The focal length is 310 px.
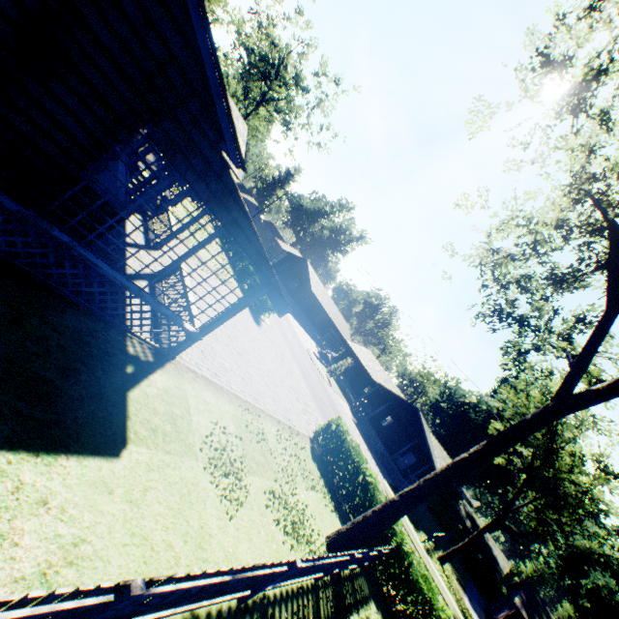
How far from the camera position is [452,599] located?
21.9 m

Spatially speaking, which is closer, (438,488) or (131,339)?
(131,339)

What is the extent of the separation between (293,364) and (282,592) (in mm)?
16789

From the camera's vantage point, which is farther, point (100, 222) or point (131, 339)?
point (131, 339)

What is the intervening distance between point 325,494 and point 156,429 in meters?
8.97

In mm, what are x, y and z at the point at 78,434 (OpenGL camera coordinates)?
(-3581, -1944, -4805)

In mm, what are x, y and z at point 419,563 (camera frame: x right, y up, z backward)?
(4159, -9619, -11727)

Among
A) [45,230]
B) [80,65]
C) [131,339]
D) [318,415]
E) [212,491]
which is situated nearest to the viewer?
[80,65]

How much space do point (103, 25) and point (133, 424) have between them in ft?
20.8

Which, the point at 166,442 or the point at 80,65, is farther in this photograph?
the point at 166,442

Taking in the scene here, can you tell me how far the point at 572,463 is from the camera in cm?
2339

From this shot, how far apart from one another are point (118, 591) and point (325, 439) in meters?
13.2

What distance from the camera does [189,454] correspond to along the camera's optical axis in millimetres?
6801

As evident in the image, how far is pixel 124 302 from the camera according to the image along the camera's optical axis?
8188mm

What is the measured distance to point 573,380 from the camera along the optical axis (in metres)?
9.54

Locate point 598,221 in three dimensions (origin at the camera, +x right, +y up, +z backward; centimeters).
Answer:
(1204, 365, -1291)

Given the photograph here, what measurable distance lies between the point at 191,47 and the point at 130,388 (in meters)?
6.19

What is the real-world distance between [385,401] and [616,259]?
3417cm

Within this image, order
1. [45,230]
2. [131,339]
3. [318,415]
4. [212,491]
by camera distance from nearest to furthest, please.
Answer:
[45,230], [212,491], [131,339], [318,415]

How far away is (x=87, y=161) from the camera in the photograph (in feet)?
16.7

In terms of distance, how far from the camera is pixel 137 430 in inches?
233

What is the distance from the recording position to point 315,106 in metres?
39.4

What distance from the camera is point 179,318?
786cm
